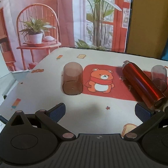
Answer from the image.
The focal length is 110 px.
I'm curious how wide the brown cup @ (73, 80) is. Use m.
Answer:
Something like 0.061 m.
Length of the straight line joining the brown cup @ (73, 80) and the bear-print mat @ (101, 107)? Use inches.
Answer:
They're about 4.4 in apart.
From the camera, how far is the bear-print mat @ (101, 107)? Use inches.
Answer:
It's 11.7 in away.
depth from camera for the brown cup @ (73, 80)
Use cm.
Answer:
Estimated at 29.6 cm.
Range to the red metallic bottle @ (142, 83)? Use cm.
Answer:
That's 31.0 cm.
